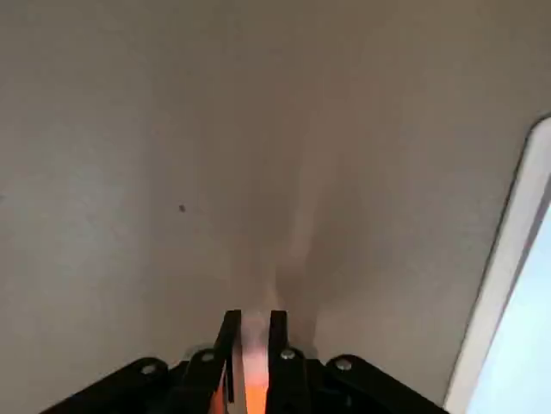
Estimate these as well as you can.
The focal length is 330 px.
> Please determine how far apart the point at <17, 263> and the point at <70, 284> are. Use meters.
0.033m
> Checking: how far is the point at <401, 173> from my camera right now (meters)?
0.152m
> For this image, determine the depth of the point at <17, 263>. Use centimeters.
18.9cm
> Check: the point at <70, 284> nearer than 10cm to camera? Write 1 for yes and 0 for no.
0
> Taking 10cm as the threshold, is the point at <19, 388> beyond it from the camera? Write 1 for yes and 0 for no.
1
